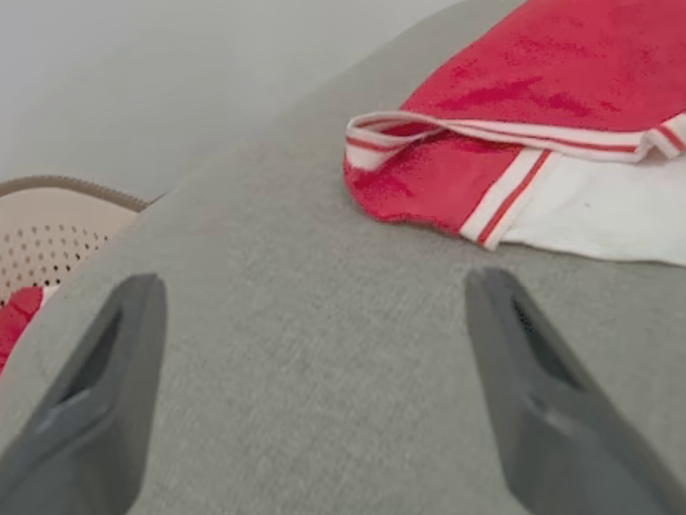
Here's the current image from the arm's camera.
Is the distance from the camera to point <648, 478> smaller than the distance from the camera to point <665, 2>? Write 1 for yes and 0 for no. 1
I'm trying to tell which is farther from the camera, point <166, 51> or point <666, 305>. That's point <166, 51>.
When you look at this picture and think about how far things are from the camera, which would you say is nearer, point <296, 49> or point <613, 244>? Point <613, 244> is the nearer one.
In the actual world, point <166, 51> is how far from point <251, 322> (centimetres)? My estimate is 68.4 centimetres.
camera to point <251, 322> distance pls
Measure in centimetres. 30.2 centimetres.
For the log: distance between point <296, 49> and point <648, 478> (centimetres)? roughly 95.7 centimetres
